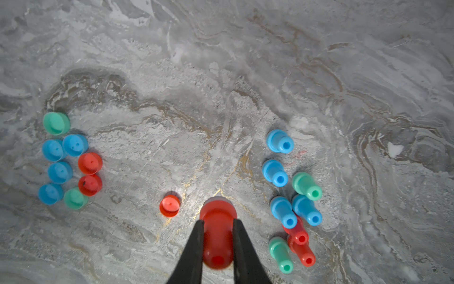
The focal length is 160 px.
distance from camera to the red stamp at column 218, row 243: 0.079 m
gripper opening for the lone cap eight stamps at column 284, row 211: 0.024 m
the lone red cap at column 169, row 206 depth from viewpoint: 0.214 m
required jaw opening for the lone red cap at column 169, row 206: 0.027 m
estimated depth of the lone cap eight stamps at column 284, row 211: 0.189 m
